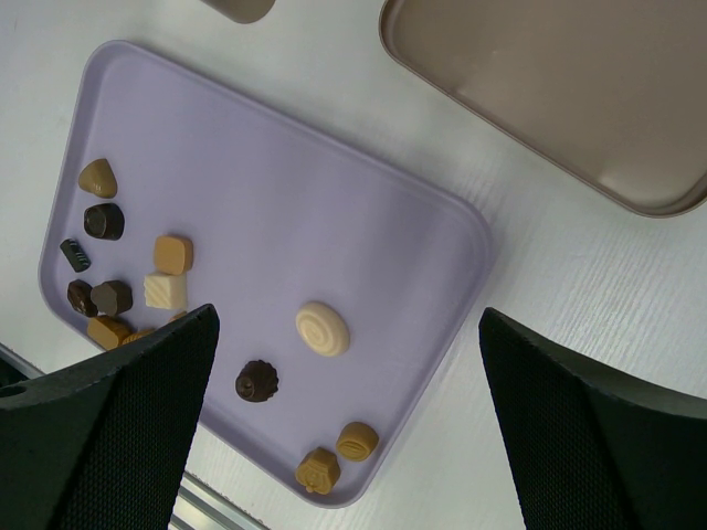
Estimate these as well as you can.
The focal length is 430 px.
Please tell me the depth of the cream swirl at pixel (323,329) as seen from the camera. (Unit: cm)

It's roughly 26.5 cm from the lens.

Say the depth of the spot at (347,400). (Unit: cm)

About 27.9 cm from the camera.

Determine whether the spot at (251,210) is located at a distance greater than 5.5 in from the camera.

Yes

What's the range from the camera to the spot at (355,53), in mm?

Depth: 250 mm.

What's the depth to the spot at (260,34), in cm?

It's 26.8 cm away.

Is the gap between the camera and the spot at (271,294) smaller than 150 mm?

No

